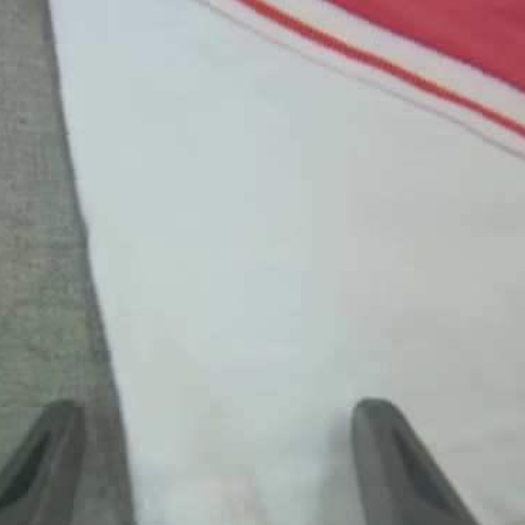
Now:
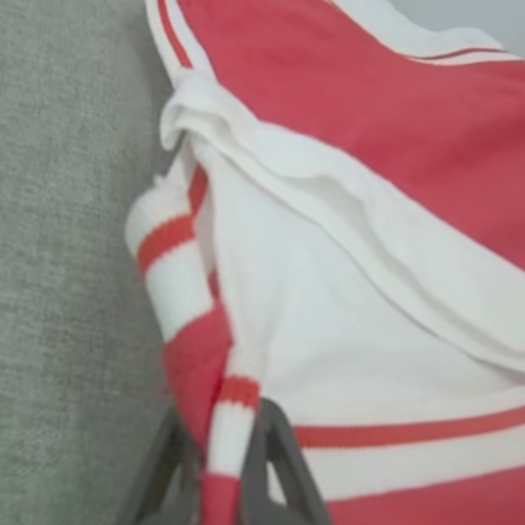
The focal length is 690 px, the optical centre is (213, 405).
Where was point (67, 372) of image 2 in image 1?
out of view
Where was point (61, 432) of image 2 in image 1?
out of view
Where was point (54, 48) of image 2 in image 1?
out of view
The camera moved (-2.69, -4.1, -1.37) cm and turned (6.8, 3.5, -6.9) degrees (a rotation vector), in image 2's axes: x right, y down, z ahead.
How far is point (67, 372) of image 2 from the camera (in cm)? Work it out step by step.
In image 1: out of view, so can't triangulate
Estimated depth ≈ 13.2 cm
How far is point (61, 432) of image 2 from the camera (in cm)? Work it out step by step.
In image 1: out of view, so can't triangulate
Estimated depth ≈ 12.5 cm
